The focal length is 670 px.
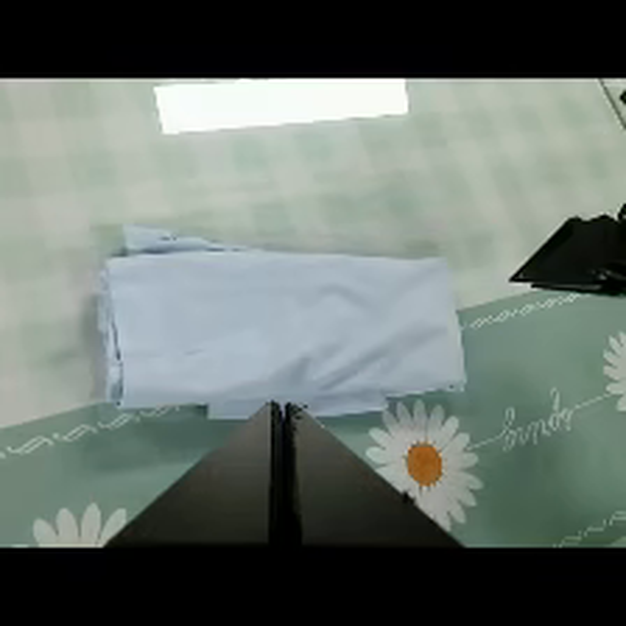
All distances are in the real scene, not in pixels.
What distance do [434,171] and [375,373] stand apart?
0.949 feet

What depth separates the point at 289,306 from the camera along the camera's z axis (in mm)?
578

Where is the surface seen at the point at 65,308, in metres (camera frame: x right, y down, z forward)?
(-0.189, -0.013, 0.560)

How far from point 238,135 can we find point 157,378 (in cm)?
29.7

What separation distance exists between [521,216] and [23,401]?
57.6 centimetres

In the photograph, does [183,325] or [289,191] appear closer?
[183,325]

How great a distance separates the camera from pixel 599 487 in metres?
0.69

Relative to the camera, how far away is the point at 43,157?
60.6cm

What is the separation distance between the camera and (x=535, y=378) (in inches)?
27.91

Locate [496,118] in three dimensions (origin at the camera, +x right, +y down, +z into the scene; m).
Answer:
(0.253, -0.254, 0.831)

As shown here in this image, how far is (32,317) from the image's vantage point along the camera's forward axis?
0.55 meters

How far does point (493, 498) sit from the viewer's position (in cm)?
63.7

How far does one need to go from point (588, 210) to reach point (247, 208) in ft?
1.46

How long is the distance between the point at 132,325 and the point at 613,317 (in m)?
0.56

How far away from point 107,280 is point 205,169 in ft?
0.60

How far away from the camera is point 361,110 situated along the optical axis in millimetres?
760

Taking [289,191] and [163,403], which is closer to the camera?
[163,403]

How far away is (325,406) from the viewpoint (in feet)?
1.94

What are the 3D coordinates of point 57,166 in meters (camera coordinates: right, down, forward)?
(-0.212, -0.143, 0.608)

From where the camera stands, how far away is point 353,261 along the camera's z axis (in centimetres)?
62.1
